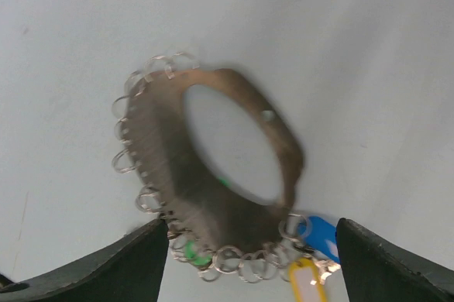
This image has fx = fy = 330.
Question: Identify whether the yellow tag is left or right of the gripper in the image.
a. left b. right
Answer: b.

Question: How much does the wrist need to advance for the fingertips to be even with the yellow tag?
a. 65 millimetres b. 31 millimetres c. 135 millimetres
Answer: b.

